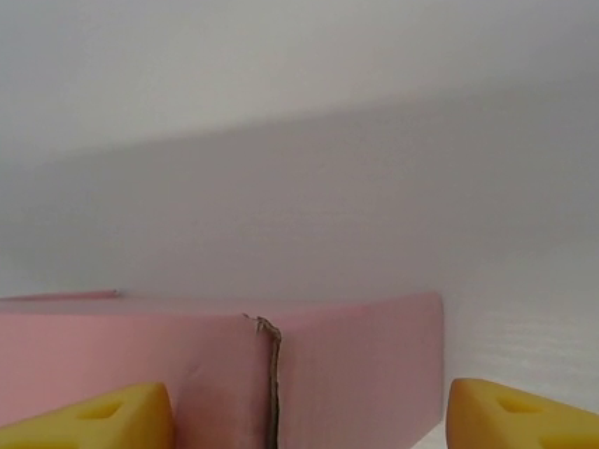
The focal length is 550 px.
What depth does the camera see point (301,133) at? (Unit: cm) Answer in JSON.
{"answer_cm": 21.3}

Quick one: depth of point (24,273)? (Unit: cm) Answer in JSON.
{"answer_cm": 29.1}

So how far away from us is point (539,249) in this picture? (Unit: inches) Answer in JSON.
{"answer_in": 6.5}

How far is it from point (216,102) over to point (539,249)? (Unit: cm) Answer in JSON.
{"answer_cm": 14.4}

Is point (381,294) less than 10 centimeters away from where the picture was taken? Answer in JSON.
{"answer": false}

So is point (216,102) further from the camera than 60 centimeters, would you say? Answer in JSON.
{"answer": false}

